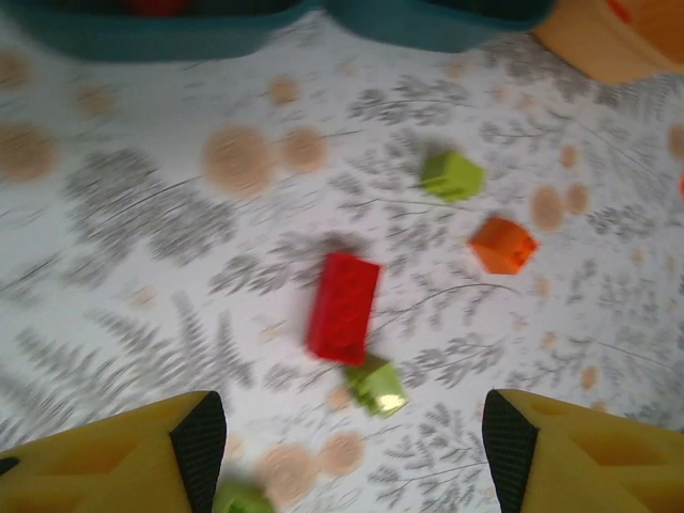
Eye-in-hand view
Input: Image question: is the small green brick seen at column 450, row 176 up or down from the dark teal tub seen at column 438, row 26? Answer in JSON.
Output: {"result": "down"}
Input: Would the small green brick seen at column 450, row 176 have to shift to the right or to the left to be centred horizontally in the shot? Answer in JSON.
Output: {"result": "left"}
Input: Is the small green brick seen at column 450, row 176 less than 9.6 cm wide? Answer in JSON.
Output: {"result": true}
